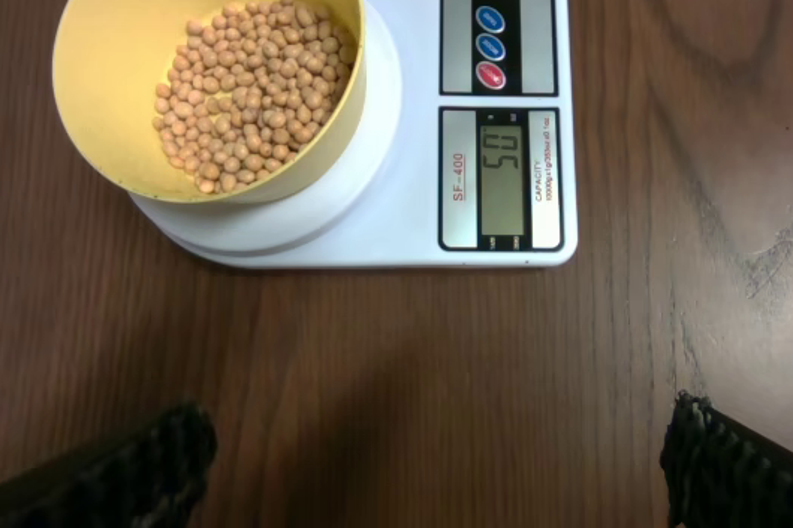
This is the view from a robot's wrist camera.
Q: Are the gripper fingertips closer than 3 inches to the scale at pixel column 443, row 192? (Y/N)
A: N.
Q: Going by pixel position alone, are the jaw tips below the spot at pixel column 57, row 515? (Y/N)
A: N.
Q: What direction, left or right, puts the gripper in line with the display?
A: Right.
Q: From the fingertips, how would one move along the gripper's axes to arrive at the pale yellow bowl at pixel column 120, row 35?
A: Left by 5.1 inches; up by 2.7 inches; forward by 5.7 inches.
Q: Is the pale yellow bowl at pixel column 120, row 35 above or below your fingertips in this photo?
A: Above.
